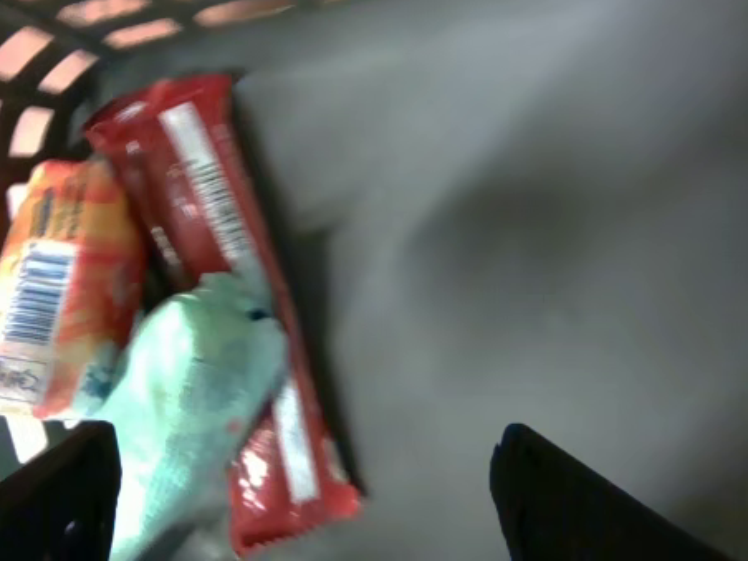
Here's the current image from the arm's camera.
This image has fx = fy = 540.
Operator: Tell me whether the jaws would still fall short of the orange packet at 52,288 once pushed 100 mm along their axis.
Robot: No
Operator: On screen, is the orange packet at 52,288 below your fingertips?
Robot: No.
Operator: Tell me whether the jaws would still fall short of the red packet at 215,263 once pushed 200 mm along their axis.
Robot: No
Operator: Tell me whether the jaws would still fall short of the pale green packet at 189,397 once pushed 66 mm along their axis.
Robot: No
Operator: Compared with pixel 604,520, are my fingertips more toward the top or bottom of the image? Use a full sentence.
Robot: The fingertips are nearer the top of the image than pixel 604,520.
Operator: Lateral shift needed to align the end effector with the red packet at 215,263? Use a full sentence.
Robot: Measured sideways from the fingers, the position of the red packet at 215,263 is 28 mm left.
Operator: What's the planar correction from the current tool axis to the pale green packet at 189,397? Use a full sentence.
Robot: Aligning the claw with the pale green packet at 189,397 in the gripper's own frame takes 30 mm left and 26 mm down.
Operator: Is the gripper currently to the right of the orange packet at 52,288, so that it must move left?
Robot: Yes
